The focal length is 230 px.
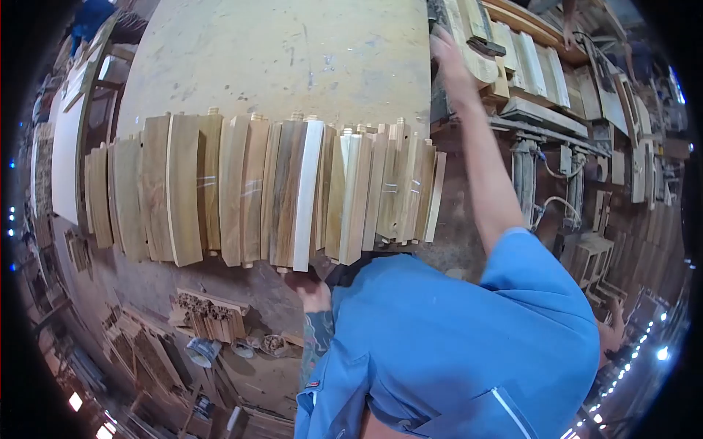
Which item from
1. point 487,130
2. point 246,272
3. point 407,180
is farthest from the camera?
point 246,272

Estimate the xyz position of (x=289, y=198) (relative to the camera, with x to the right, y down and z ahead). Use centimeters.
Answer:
(-9.5, -1.8, 31.0)

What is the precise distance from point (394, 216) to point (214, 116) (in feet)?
1.171

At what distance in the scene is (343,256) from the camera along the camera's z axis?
37.5 centimetres

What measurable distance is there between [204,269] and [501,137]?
2.043 m

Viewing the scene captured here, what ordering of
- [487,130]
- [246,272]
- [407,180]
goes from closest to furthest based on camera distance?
[487,130] < [407,180] < [246,272]

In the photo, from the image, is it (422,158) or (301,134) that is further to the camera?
(422,158)

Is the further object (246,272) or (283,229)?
(246,272)

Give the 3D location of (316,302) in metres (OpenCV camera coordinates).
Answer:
(-0.075, 0.173, 0.398)

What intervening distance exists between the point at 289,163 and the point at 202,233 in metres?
0.182

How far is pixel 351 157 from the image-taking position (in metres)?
0.350

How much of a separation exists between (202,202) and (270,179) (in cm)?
12.0

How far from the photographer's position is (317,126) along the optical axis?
0.957 ft

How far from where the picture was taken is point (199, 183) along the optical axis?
28.9 cm

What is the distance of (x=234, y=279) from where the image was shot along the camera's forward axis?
1481mm

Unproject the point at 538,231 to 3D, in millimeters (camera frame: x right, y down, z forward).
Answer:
(1540, 177, 1441)

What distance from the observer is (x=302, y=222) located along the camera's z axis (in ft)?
1.001

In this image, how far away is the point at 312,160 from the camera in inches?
11.69

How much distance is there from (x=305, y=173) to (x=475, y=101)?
0.281m

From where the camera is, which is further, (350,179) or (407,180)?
(407,180)

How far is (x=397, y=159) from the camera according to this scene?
395mm

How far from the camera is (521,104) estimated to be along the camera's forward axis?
0.497m

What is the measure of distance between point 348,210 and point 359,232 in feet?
0.169
